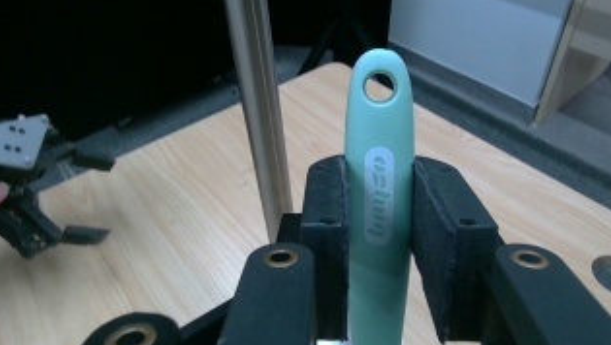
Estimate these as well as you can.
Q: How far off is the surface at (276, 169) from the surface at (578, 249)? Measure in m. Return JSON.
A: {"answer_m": 0.39}
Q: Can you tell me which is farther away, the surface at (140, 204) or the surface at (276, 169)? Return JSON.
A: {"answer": "surface at (140, 204)"}
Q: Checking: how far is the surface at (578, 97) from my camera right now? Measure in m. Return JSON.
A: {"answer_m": 1.66}
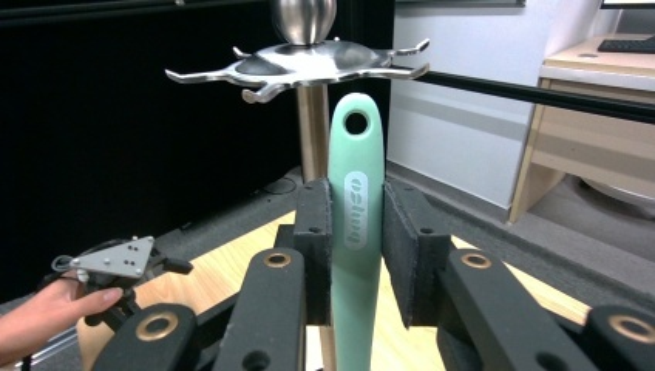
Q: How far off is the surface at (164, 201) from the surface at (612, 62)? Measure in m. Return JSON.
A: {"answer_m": 1.80}
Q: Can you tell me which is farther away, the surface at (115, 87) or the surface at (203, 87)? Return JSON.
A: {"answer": "surface at (203, 87)"}
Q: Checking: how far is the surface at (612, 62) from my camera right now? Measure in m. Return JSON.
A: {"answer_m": 1.11}
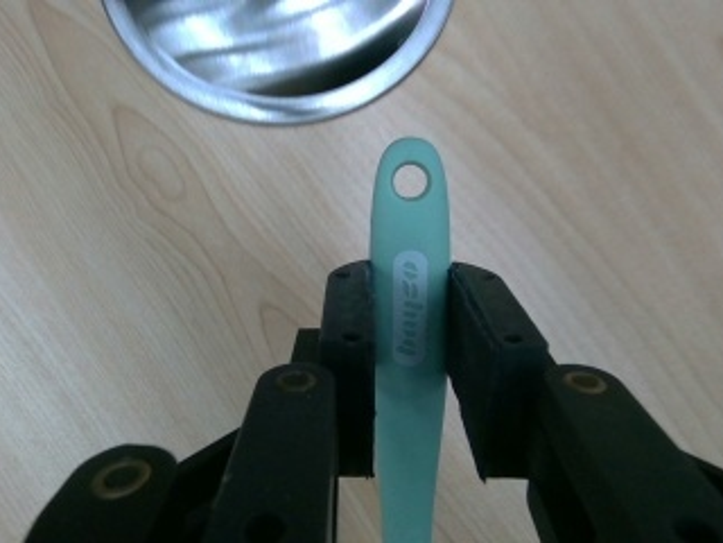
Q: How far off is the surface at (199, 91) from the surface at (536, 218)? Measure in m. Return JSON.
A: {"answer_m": 0.15}
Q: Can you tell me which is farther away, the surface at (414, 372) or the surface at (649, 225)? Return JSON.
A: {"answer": "surface at (649, 225)"}
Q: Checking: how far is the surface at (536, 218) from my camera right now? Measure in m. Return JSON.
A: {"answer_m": 0.20}
